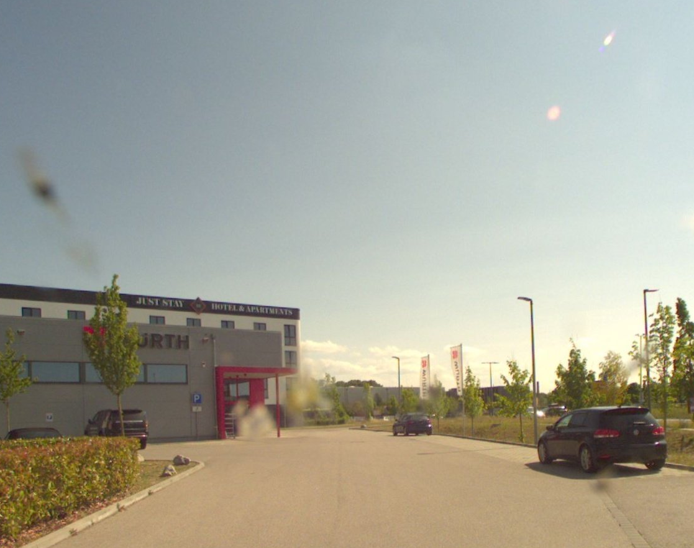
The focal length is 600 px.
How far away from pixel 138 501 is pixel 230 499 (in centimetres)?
171

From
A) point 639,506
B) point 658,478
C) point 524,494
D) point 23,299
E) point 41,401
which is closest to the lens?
point 639,506

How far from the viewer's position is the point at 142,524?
7.81 metres

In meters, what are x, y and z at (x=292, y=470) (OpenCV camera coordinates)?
(-1.50, 5.12, 15.42)

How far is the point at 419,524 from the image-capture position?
7571 millimetres

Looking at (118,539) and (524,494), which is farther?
(524,494)

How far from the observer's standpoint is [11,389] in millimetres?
25950

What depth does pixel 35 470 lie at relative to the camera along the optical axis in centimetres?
725

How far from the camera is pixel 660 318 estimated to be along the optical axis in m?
23.0

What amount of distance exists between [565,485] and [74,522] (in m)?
8.69

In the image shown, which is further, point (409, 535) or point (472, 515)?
point (472, 515)

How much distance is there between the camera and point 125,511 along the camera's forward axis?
357 inches

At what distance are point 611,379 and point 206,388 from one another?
5570 cm

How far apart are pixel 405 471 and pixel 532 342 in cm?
1193

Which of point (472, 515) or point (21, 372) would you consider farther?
point (21, 372)

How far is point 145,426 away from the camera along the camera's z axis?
26744 millimetres

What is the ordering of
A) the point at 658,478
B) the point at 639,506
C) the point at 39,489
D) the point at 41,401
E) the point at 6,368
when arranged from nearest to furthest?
the point at 39,489 → the point at 639,506 → the point at 658,478 → the point at 6,368 → the point at 41,401

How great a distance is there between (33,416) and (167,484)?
20.8 meters

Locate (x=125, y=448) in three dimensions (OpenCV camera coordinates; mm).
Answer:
(-4071, 3103, 10459)

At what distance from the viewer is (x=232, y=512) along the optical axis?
28.6 feet

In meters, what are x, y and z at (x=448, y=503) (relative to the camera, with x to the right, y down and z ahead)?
(1.64, 3.65, 9.31)

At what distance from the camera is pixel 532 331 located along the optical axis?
24.6 m

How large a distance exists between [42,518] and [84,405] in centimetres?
2603
